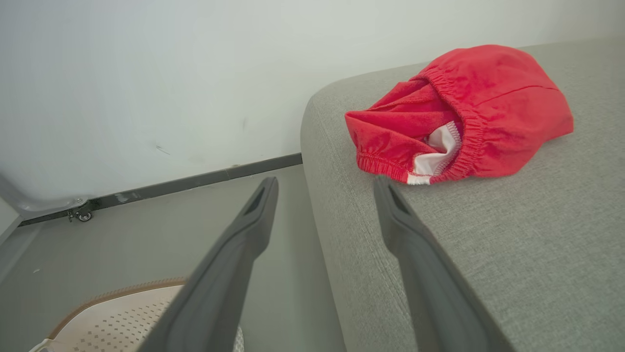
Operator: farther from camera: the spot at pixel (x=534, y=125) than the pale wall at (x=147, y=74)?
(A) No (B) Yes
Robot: A
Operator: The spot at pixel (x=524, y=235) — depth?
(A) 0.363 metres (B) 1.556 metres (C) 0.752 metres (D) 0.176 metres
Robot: D
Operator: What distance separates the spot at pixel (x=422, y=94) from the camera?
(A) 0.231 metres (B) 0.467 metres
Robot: A
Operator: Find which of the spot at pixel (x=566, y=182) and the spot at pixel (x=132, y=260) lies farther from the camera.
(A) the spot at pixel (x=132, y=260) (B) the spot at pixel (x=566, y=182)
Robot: A
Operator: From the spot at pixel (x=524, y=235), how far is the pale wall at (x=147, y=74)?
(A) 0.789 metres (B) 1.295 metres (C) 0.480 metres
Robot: A
